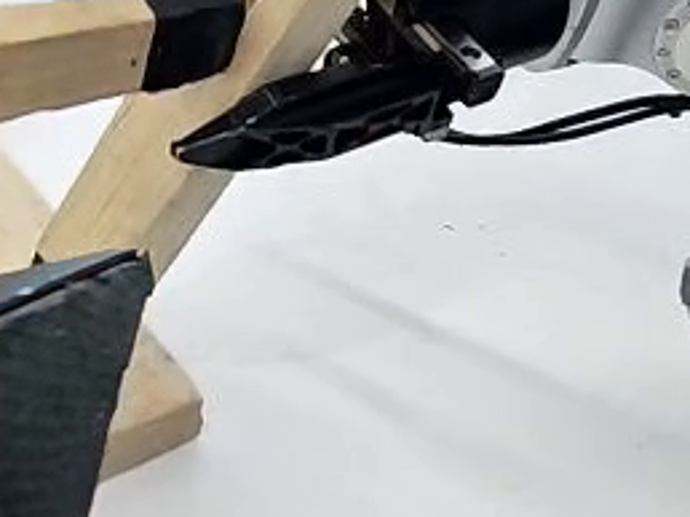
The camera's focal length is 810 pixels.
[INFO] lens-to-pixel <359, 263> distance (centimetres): 38.9
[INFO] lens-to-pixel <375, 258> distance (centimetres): 39.5
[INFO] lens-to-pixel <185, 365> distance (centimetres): 31.3
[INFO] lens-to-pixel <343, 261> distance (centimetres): 38.7
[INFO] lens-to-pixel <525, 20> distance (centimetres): 25.5
